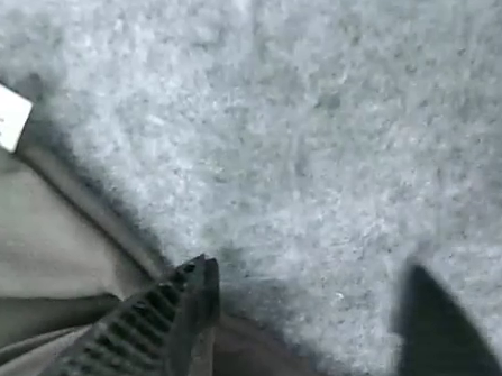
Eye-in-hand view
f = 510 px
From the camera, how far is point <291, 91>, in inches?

4.2

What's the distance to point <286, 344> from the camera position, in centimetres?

14.4

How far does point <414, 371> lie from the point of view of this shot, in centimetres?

9.1

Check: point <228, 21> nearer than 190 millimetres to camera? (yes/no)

yes

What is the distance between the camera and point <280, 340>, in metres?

0.142

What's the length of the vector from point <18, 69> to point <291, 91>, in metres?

0.056

